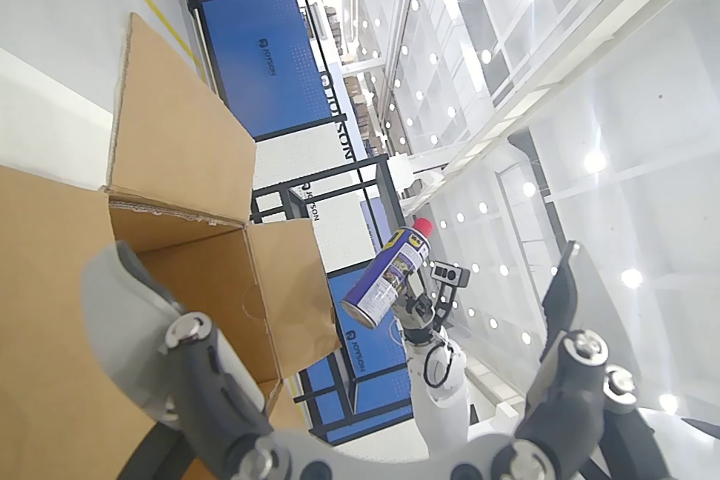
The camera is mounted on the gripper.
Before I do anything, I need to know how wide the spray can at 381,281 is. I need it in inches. 2.4
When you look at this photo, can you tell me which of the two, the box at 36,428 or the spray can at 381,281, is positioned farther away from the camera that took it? spray can
